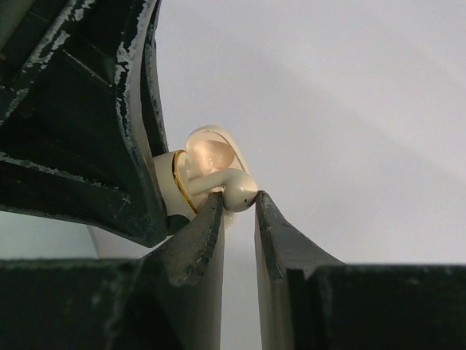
Determine how far the end effector tips are from the earbud at (229, 178). I need it in m.
-> 0.013 m
